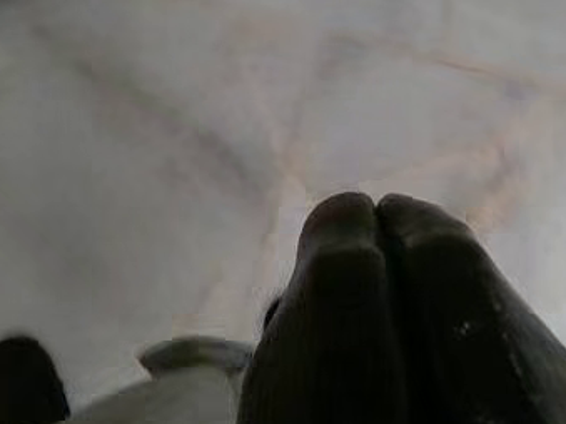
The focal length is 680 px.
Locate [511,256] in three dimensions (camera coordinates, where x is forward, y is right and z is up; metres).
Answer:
(0.619, 0.213, -0.041)

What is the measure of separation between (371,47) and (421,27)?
0.172 ft

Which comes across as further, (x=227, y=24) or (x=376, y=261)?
(x=227, y=24)

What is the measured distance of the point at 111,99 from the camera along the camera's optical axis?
679 millimetres

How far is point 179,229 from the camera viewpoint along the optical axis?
657 millimetres

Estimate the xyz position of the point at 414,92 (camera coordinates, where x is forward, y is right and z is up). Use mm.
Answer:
(637, 128, 115)

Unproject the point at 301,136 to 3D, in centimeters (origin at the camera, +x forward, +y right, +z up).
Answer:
(64.9, 1.9, 7.4)

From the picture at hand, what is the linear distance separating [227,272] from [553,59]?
14.65 inches

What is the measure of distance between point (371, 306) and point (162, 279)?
60.6 cm

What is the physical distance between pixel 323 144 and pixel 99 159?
0.733 feet

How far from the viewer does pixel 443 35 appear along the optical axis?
638 millimetres

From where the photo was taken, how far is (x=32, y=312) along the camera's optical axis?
0.671 metres

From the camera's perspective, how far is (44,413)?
647mm

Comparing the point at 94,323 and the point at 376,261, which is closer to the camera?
the point at 376,261

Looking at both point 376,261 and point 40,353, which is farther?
point 40,353

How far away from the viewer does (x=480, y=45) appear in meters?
0.633

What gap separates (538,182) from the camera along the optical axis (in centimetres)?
61.9

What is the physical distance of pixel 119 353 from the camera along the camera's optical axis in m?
0.657

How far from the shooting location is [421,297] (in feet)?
0.219

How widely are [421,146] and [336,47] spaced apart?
128mm

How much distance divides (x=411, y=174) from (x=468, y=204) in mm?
60
